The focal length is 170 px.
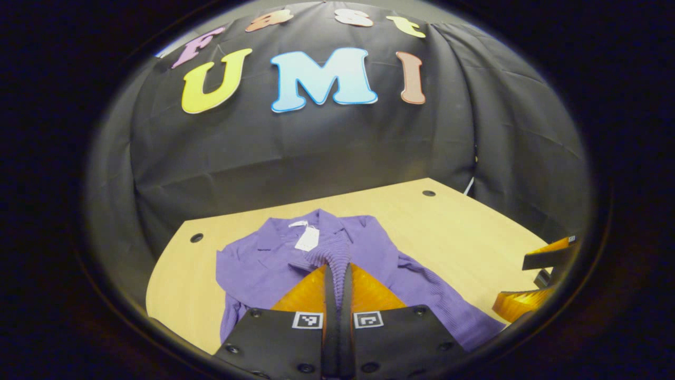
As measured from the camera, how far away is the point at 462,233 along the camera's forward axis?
14.79 inches

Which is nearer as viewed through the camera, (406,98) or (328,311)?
(328,311)

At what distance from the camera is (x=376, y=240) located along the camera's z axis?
36.2 cm

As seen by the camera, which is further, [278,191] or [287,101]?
[278,191]

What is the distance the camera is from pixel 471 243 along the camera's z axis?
33.1 centimetres

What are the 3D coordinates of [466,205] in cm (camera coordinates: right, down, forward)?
(50.2, 4.8, 51.5)

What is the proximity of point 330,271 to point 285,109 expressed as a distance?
0.614m

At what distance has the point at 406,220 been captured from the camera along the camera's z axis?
0.476 meters

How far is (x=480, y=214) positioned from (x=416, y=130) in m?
0.486

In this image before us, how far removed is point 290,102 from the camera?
52.0 cm

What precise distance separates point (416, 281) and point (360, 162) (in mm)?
531

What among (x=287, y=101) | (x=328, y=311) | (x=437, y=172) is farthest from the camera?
(x=437, y=172)

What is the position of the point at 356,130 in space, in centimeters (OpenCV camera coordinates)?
(7.4, -27.9, 60.9)

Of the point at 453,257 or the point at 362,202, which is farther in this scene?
the point at 362,202

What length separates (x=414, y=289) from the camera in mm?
240

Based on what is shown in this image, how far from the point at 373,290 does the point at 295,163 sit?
591 mm

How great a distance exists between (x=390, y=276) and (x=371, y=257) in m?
0.061

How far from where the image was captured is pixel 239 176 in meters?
0.589

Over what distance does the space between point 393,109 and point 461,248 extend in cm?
62.8

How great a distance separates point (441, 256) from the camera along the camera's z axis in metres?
0.320

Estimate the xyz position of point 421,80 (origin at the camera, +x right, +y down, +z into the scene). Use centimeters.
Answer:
(39.4, -60.6, 54.5)

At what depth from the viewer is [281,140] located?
22.49 inches

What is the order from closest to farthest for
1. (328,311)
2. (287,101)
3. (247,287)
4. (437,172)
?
1. (328,311)
2. (247,287)
3. (287,101)
4. (437,172)
